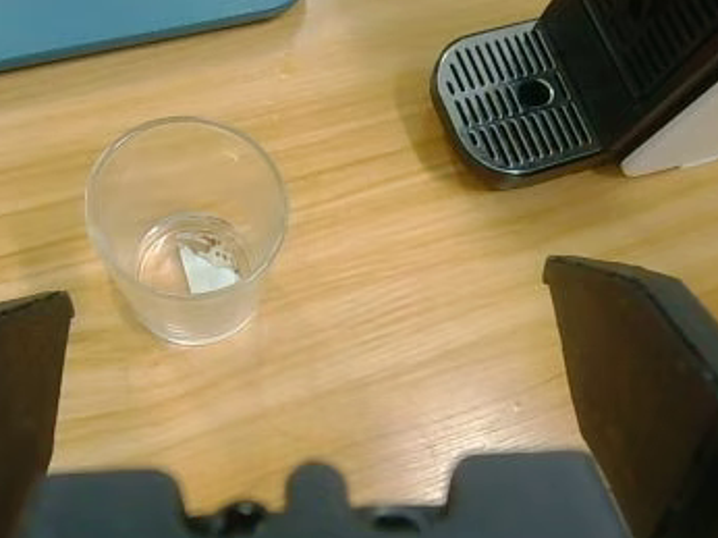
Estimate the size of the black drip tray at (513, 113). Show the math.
Real span ~ 8.5 cm
Opposite edges: (473, 37), (545, 177)
Span in pixels = sqrt((545 - 473)**2 + (177 - 37)**2) = 157 px
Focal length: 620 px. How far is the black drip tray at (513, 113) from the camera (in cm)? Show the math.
Distance from the camera = focal length * real span / span in pixels = 620 * 8.5 / 157 = 33.6 cm
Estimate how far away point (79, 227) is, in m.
0.298
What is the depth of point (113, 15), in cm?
32.6
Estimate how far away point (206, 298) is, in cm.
24.4
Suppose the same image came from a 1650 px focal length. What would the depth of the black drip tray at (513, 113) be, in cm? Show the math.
Distance from the camera = focal length * real span / span in pixels = 1650 * 8.5 / 157 = 89.3 cm
